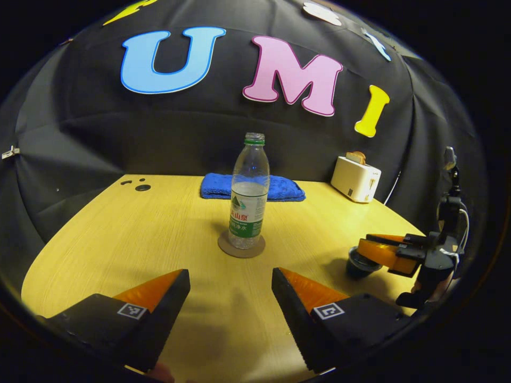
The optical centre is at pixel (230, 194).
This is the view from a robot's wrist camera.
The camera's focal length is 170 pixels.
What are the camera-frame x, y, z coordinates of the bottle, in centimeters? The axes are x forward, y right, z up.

(23.3, 2.2, 4.1)

